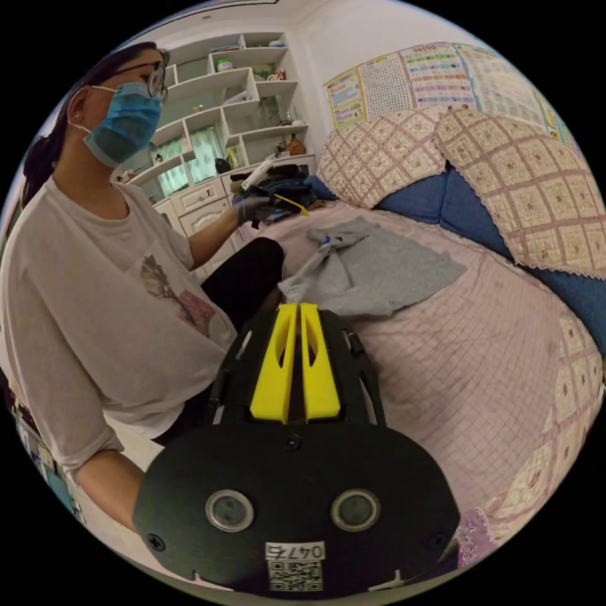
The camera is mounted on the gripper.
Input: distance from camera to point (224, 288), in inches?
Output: 29.0 inches
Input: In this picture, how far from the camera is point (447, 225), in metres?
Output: 0.775 metres
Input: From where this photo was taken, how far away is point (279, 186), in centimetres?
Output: 120.1 centimetres
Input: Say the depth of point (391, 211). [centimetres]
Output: 106.7 centimetres
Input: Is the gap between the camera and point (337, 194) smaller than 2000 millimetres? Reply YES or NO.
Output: YES
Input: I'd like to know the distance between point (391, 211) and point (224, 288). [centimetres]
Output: 119.4 centimetres
